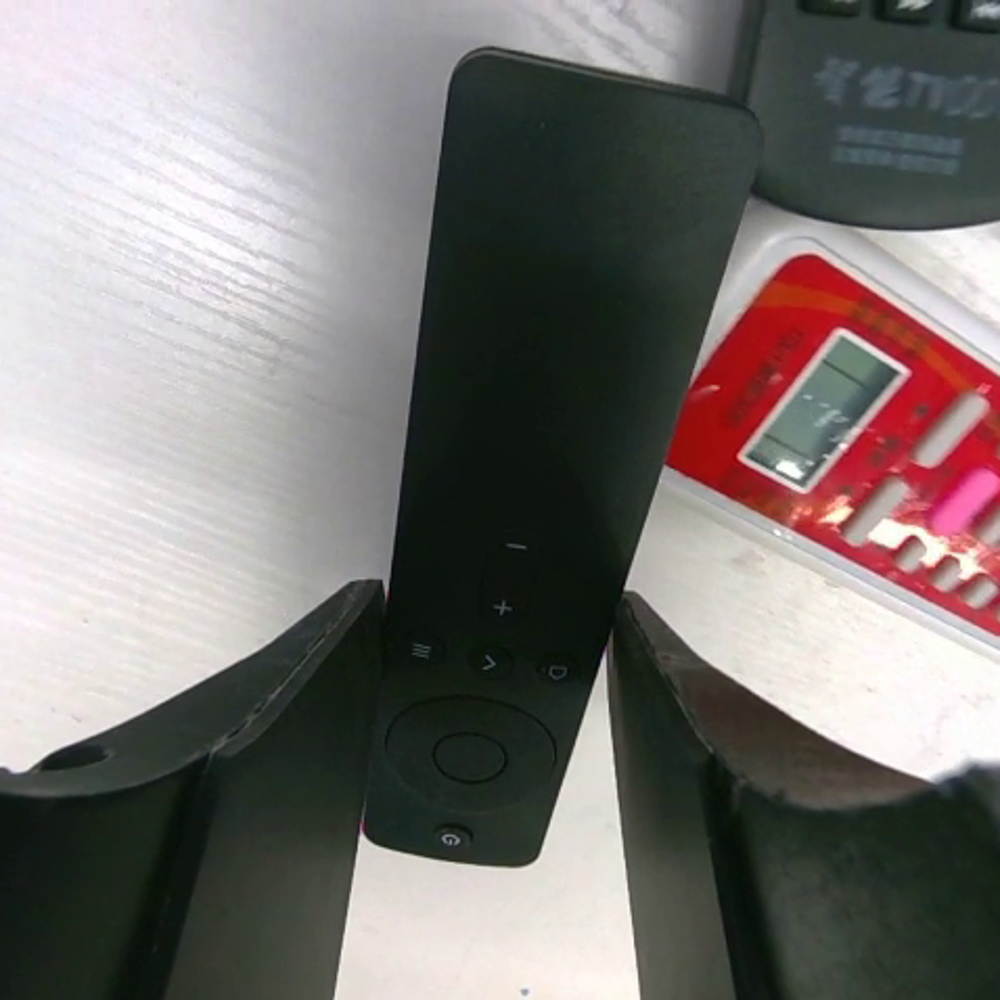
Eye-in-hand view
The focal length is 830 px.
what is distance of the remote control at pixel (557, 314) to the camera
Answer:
110 millimetres.
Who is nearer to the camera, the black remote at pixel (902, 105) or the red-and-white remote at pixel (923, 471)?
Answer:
The black remote.
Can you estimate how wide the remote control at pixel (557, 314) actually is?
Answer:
38 millimetres.
